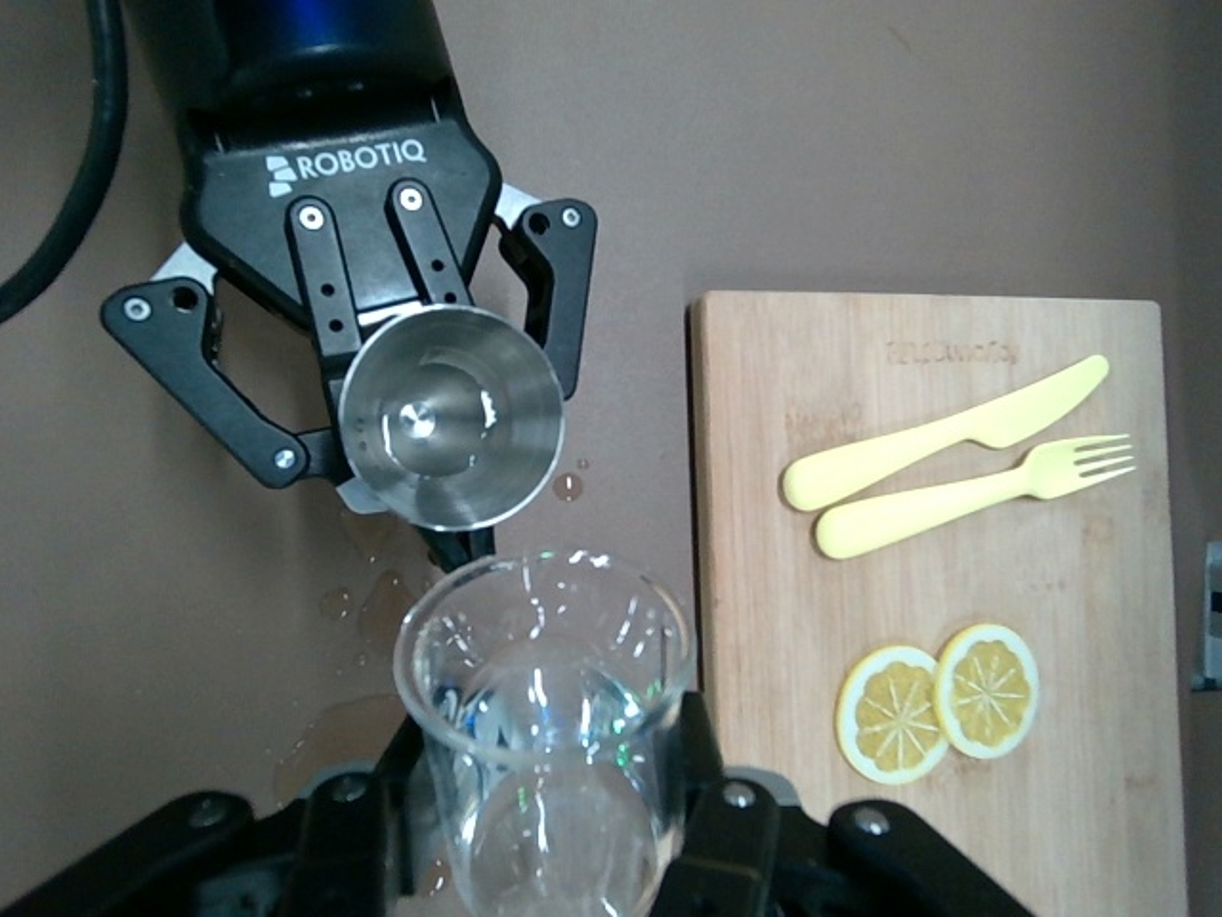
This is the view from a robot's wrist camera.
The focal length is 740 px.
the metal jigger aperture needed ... 4.6 centimeters
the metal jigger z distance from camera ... 16.8 centimeters
